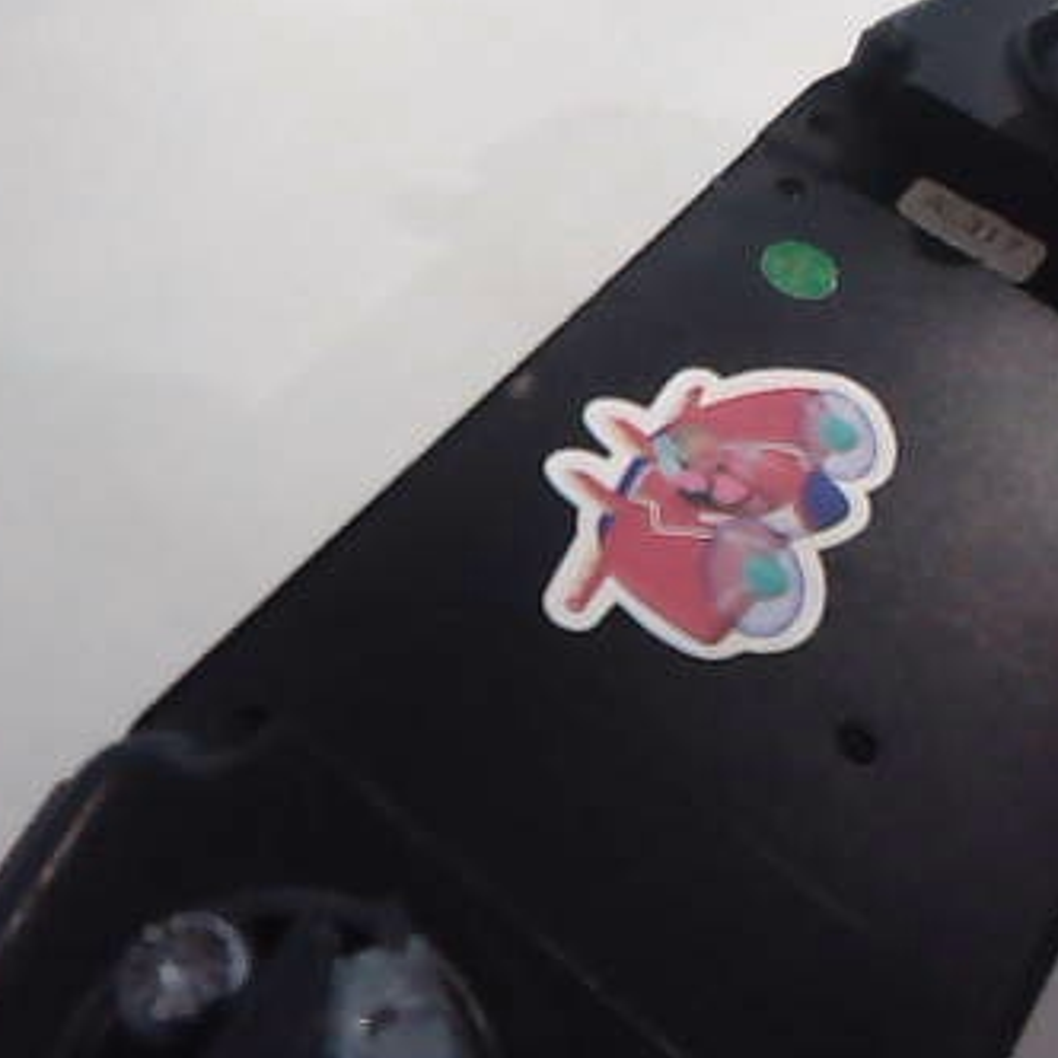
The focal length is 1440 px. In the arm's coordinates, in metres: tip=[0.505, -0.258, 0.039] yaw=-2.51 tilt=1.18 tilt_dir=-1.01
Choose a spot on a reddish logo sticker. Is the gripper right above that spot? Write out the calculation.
Reddish logo sticker: pixel (721, 485)
Spot straight below the gripper: below the picture
Gap right in the picture ≈ 0.042 m
Gap up in the picture ≈ 0.066 m
Picture right, in the arm's axes = (cos(yaw), sin(yaw)) = (cos(-2.51), sin(-2.51)) = (-0.807, -0.590)
Picture up, in the arm's axes = (-sin(yaw), cos(yaw)) = (0.590, -0.807)
Move = gap right × picture right + gap up × picture up = 0.042 × (-0.807, -0.590) + 0.066 × (0.590, -0.807) = (0.005, -0.078) m
Goal = tip + move = (0.505, -0.258) + (0.005, -0.078) = (0.510, -0.336) m
Length of the move = √(0.005² + (-0.078)²) = 0.078 m
Lined up (within 0.02 m)? 0.078 ≥ 0.02, so no
